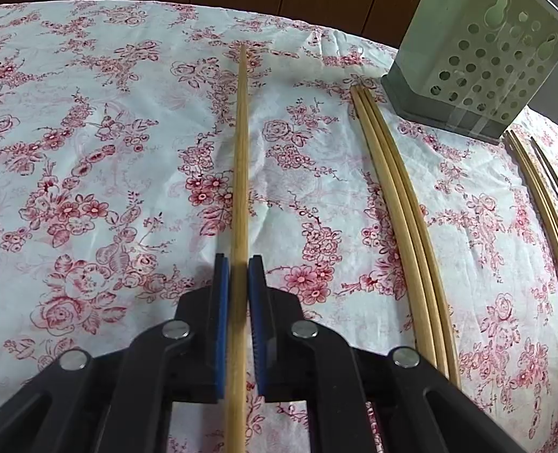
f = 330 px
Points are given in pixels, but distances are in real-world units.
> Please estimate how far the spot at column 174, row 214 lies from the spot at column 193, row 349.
It comes to 7.6 cm.
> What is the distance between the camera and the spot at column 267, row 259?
The spot at column 267, row 259 sits about 14.1 cm away.
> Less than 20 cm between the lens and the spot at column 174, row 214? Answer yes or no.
yes
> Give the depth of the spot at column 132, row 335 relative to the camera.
The camera is 10.8 cm from the spot at column 132, row 335.
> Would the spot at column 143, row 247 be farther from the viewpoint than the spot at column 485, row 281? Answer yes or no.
no
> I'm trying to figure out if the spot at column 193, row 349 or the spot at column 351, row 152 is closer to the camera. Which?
The spot at column 193, row 349, it seems.
